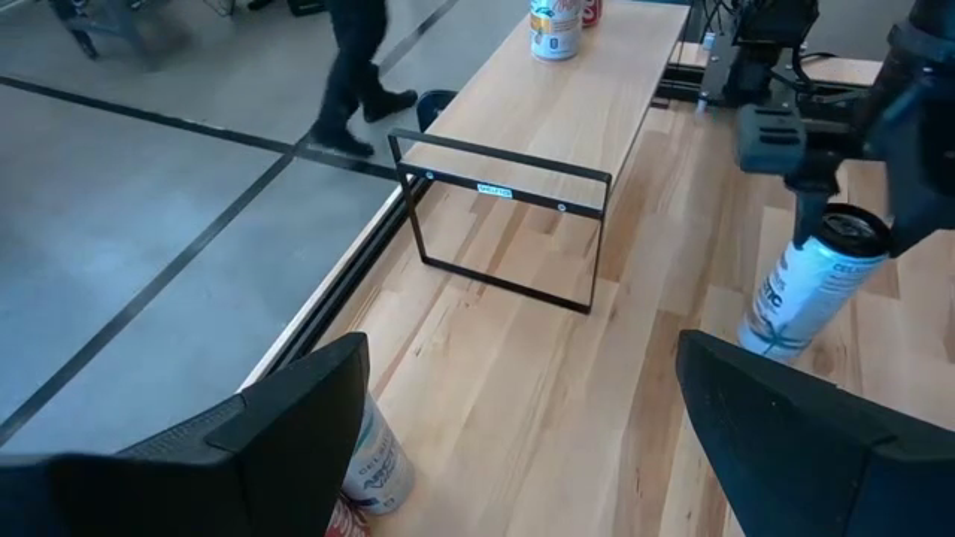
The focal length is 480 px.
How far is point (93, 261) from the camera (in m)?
1.875
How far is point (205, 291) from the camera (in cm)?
172.8
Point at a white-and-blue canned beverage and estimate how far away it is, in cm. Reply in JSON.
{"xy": [379, 476], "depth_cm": 34.9}
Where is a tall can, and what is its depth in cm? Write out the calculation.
Location: (824, 269)
Endpoints: (782, 257), (839, 309)
Apparent size = sqrt((839 - 782)**2 + (309 - 257)**2) = 77 px
Real size ~ 5.8 cm
Distance = focal length * real size / apparent size = 480 * 5.8 / 77 = 36.2 cm
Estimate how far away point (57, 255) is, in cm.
191.0
